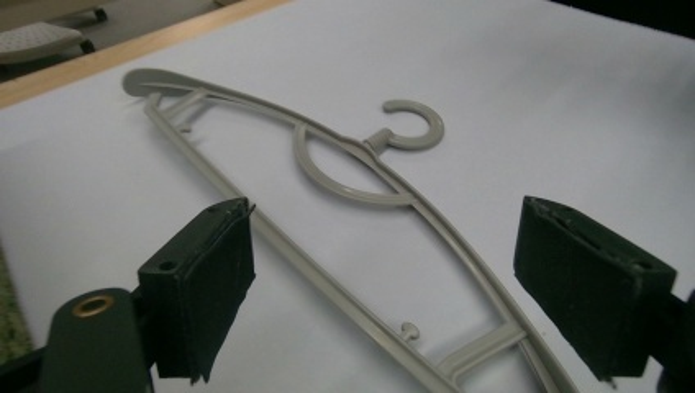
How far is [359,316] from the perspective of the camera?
0.192 m

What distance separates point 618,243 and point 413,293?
14.5 centimetres

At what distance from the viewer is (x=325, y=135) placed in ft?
0.949

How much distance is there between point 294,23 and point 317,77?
4.91 inches

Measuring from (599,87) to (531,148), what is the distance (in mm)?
128

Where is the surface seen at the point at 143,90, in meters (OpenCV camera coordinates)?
(-0.188, -0.097, 0.324)

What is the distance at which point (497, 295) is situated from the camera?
0.199 meters

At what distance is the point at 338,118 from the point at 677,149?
10.99 inches

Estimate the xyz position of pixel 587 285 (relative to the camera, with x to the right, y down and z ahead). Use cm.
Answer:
(5.0, 1.9, 7.4)

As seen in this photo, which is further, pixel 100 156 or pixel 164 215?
pixel 100 156

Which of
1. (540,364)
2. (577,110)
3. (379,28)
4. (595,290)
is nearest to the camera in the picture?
(595,290)

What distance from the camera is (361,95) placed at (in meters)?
0.335

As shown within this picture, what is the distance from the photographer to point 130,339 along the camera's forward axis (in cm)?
5.4

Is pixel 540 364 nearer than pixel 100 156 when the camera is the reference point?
Yes

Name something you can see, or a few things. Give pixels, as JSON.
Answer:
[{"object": "hanger", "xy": [372, 143]}]

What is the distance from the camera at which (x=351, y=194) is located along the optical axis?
0.817 feet

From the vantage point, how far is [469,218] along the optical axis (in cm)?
24.4

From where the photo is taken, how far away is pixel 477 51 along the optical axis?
0.391m
